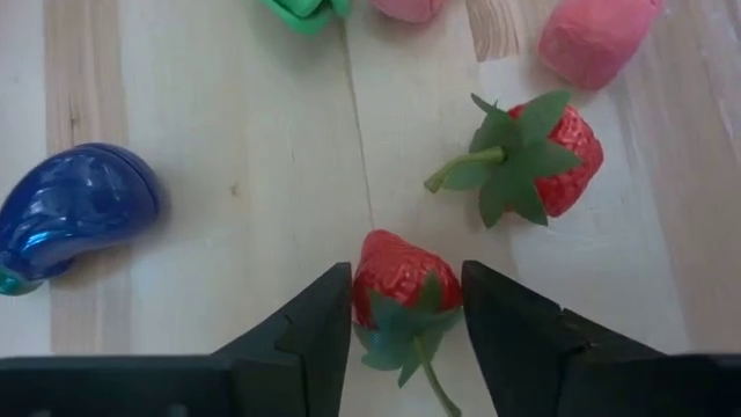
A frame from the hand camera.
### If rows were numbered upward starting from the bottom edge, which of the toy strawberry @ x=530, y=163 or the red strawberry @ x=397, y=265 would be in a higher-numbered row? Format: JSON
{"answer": "the toy strawberry"}

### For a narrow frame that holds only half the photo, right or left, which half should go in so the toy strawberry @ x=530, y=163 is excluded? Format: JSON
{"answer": "left"}

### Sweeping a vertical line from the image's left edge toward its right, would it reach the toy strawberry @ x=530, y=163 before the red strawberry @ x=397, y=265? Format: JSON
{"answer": "no"}

